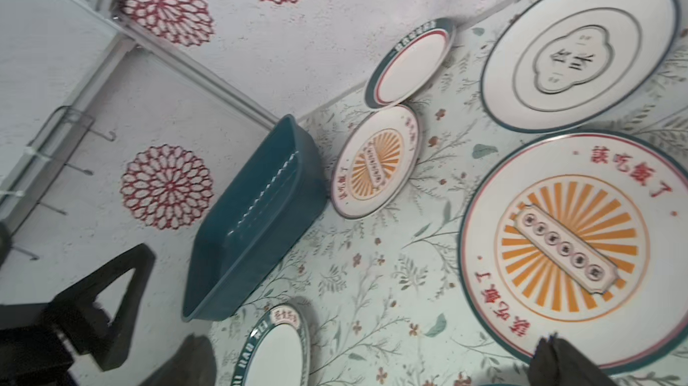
> Versus the thin-ringed plate @ (x=610, y=203), is the dark teal plastic bin @ (x=296, y=188) further right or further left in the image? Format: JSON
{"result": "left"}
> State whether the thin-ringed plate @ (x=610, y=203) lies to the right or left of the ringed plate @ (x=379, y=152) as seen in the image. Format: JSON
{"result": "right"}
> hey, quick one: if someone slid the thin-ringed plate @ (x=610, y=203) over to the ringed plate @ (x=379, y=152), would it be getting closer to the camera or farther from it? Format: JSON
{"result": "farther"}
